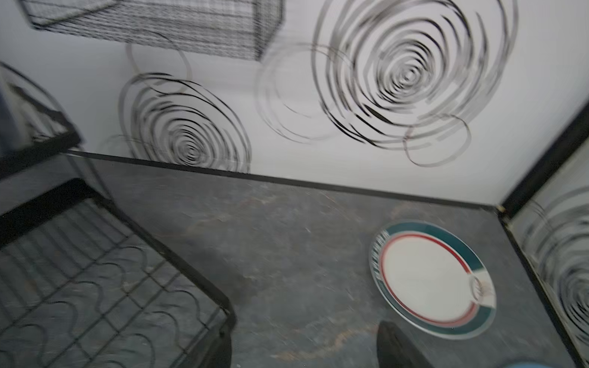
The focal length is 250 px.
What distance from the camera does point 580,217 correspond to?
1.363 feet

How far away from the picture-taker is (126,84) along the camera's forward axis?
1.828 feet

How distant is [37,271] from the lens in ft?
1.32

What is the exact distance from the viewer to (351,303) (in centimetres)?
39.2

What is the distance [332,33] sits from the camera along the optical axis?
1.392ft

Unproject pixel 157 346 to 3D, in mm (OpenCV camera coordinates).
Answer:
(-182, 204, 335)

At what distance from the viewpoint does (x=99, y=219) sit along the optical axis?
47.4 centimetres

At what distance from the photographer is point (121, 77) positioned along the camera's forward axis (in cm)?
54.8

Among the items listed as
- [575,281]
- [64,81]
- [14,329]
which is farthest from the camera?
[64,81]

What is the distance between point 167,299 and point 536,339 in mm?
557

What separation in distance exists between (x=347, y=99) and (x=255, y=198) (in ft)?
0.88

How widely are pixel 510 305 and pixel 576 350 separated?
0.437 ft

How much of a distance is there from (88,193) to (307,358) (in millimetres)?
504

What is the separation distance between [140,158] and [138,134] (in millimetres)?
70

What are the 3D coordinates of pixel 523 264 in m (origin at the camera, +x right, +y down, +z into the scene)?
(0.425, 0.141, 0.445)

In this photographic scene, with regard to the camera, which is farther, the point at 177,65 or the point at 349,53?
the point at 177,65

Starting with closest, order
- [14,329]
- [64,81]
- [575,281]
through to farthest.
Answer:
[14,329]
[575,281]
[64,81]

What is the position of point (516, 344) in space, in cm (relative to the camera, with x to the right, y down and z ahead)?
(32.9, 22.3, 35.2)

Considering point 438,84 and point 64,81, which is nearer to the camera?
point 438,84

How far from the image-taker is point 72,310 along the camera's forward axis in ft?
1.19

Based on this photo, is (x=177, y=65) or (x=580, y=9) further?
(x=177, y=65)

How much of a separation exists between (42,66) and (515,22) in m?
0.89

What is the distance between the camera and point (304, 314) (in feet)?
1.25
